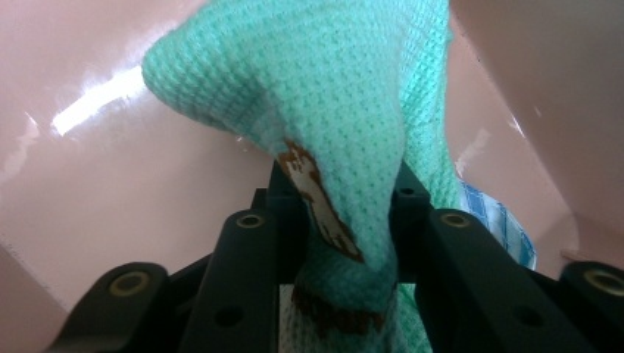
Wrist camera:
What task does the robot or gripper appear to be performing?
The gripper appears to be picking up or handling a cloth.

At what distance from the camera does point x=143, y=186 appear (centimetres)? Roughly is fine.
11

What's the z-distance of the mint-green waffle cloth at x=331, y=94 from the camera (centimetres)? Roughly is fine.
7

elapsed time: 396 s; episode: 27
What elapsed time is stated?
396 s

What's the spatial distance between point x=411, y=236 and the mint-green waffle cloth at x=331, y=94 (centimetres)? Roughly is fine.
4

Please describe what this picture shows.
The picture shows a black gripper closed around a mint-green textured cloth with brown-edged markings, with a bit of blue-and-white fabric beside it, against a glossy pinkish surface.

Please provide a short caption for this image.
Black gripper holding a textured cloth

